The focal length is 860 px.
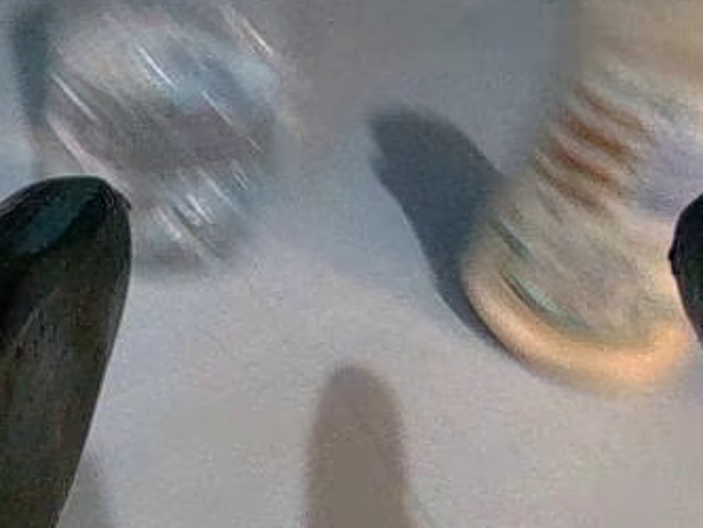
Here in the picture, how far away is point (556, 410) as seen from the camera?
0.21 m

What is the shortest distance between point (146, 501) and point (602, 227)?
11.3cm

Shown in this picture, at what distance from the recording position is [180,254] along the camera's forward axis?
222mm

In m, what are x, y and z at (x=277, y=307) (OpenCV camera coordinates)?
(-0.019, 0.011, 0.222)

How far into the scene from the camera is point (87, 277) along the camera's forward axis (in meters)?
0.09

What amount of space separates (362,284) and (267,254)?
0.03 metres

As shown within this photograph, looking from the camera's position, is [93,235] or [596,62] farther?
[596,62]

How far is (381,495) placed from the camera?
185 mm

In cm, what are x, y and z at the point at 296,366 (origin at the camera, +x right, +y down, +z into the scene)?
(-1.3, 2.4, 20.8)

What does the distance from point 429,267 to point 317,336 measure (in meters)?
0.05

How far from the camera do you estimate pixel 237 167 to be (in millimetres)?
208

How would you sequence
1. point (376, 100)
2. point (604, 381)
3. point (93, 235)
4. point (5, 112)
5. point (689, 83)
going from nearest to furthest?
point (93, 235), point (689, 83), point (604, 381), point (5, 112), point (376, 100)

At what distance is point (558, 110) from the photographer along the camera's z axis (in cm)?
20.1

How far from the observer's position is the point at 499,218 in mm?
226

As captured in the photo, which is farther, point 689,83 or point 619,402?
point 619,402

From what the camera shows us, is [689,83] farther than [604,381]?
No

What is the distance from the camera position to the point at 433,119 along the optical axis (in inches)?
12.59

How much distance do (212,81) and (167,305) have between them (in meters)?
0.06

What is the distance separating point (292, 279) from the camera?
0.23m

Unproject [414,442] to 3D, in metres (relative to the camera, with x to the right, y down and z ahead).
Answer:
(0.014, 0.039, 0.198)

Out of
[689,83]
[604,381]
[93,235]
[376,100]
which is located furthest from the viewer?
[376,100]

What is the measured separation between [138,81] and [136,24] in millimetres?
14

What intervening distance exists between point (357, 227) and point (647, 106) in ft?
0.33
